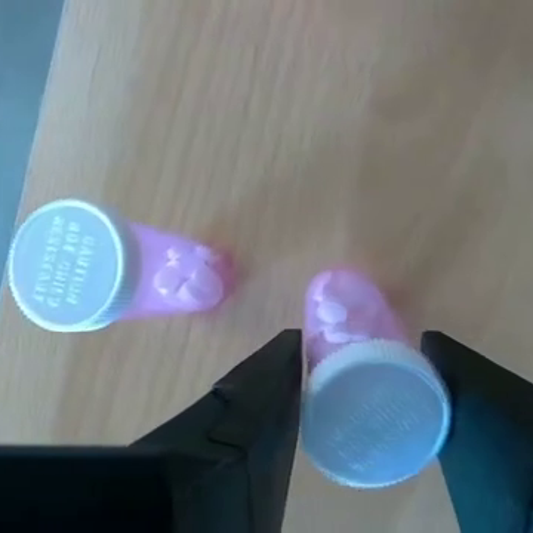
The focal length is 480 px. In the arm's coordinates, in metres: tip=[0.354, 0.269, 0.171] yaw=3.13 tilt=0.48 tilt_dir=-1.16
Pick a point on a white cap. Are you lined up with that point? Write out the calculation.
White cap: at (376, 404)
Going straight down, the gripper lands at: (370, 354)
Gap right in the image ≈ 0.004 m
Gap up in the image ≈ -0.006 m
Image right, in the arm's axes = (cos(yaw), sin(yaw)) = (cos(3.13), sin(3.13)) = (-1.000, 0.012)
Image up, in the arm's axes = (-sin(yaw), cos(yaw)) = (-0.012, -1.000)
Move = gap right × image right + gap up × image up = 0.004 × (-1.000, 0.012) + (-0.006) × (-0.012, -1.000) = (-0.004, 0.006) m
Goal = tip + move = (0.354, 0.269) + (-0.004, 0.006) = (0.350, 0.275) m
Length of the move = √((-0.004)² + 0.006²) = 0.007 m
Lined up (within 0.02 m)? 0.007 < 0.02, so yes
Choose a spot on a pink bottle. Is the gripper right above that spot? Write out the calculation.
Pink bottle: at (101, 271)
Going straight down, the gripper lands at: (370, 354)
Gap right in the image ≈ -0.047 m
Gap up in the image ≈ 0.017 m
Image right, in the arm's axes = (cos(yaw), sin(yaw)) = (cos(3.13), sin(3.13)) = (-1.000, 0.012)
Image up, in the arm's axes = (-sin(yaw), cos(yaw)) = (-0.012, -1.000)
Move = gap right × image right + gap up × image up = -0.047 × (-1.000, 0.012) + 0.017 × (-0.012, -1.000) = (0.047, -0.018) m
Goal = tip + move = (0.354, 0.269) + (0.047, -0.018) = (0.401, 0.251) m
Length of the move = √(0.047² + (-0.018)²) = 0.050 m
Lined up (within 0.02 m)? 0.050 ≥ 0.02, so no
